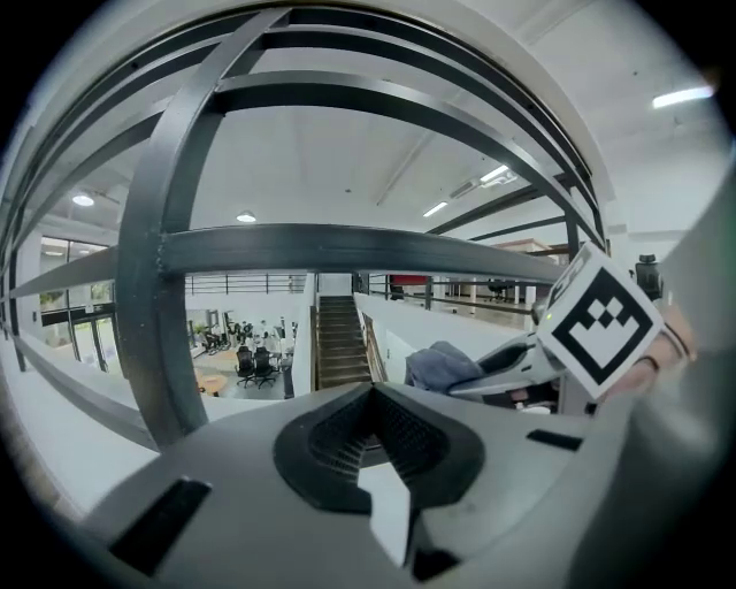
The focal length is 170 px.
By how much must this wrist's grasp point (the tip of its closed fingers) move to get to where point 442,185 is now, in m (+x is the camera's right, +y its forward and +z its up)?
(2.322, 4.948, 3.817)

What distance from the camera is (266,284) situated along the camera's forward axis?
19.812ft

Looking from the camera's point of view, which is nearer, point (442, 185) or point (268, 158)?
point (268, 158)

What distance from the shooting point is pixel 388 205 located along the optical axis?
6769mm

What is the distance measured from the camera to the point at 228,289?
5630mm

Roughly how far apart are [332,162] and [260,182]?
2535mm

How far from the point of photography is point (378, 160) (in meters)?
4.158

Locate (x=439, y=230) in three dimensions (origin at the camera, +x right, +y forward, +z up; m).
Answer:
(0.705, 1.703, 0.706)

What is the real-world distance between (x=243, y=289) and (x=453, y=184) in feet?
27.410

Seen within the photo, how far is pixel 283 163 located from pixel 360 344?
5.635 metres

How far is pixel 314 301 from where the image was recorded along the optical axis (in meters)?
5.151

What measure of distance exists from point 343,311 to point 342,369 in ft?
7.164

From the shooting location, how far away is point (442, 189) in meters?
5.244

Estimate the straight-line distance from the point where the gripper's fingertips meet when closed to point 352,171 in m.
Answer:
6.054

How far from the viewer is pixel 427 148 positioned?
11.426ft

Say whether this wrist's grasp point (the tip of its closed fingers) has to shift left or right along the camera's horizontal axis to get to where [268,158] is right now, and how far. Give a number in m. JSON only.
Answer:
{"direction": "left", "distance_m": 2.814}

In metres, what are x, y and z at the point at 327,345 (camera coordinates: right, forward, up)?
(-1.246, 4.628, -1.318)

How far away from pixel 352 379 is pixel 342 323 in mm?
1872

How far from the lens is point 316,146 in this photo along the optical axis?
3494 mm

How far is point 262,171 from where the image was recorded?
405.7cm

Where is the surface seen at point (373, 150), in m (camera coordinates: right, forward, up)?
(0.014, 3.746, 3.839)

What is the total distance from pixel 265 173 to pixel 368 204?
12.912ft
